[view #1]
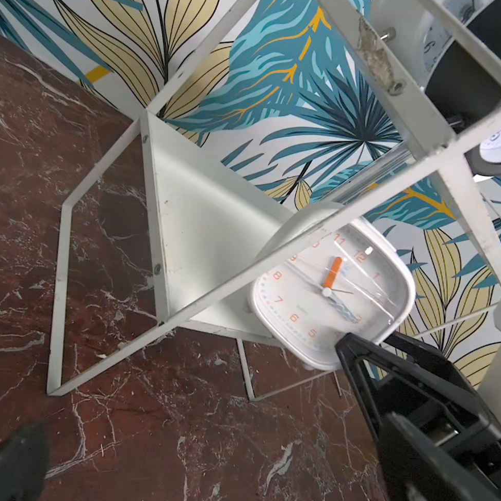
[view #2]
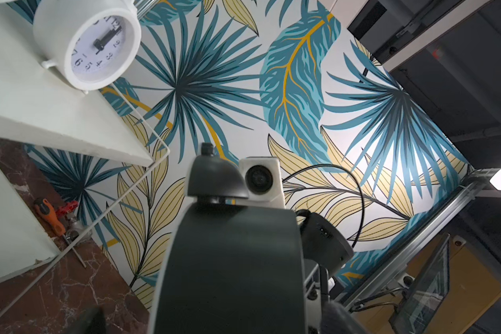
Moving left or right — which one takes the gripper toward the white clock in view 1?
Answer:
right
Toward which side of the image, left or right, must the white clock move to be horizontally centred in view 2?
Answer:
right
